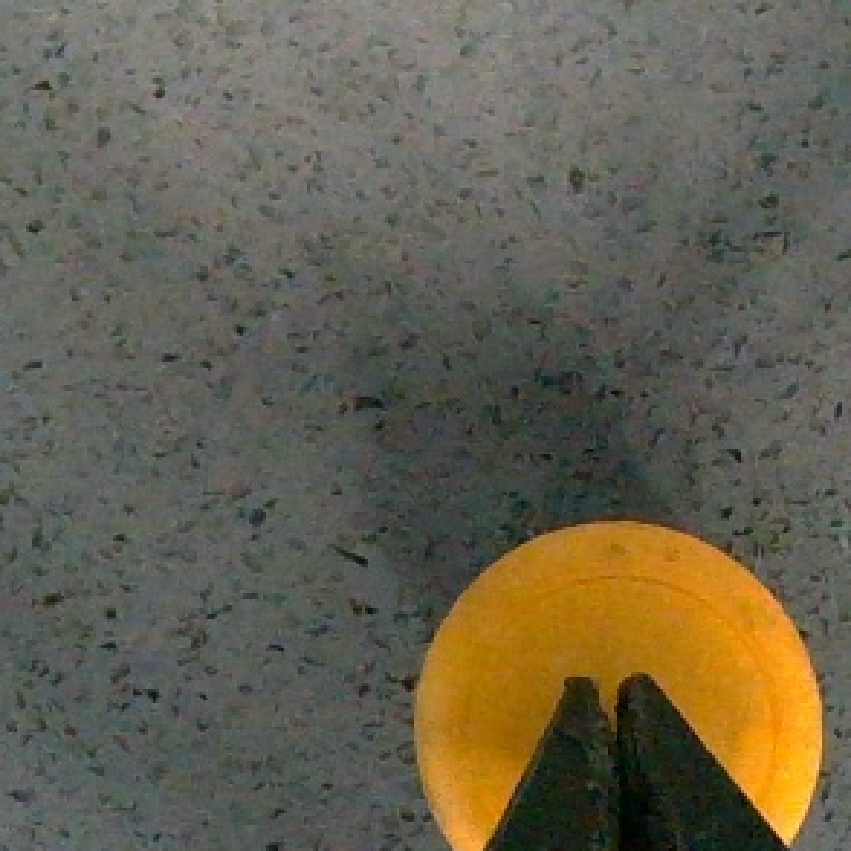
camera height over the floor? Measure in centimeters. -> 17.3 centimeters
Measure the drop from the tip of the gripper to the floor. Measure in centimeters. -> 7.1 centimeters
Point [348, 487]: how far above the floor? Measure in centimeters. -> 0.0 centimeters
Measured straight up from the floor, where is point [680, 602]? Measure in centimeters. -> 6.9 centimeters
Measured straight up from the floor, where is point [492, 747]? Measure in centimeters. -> 6.8 centimeters
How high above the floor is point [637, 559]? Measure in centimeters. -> 6.7 centimeters
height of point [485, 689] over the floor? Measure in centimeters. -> 6.7 centimeters
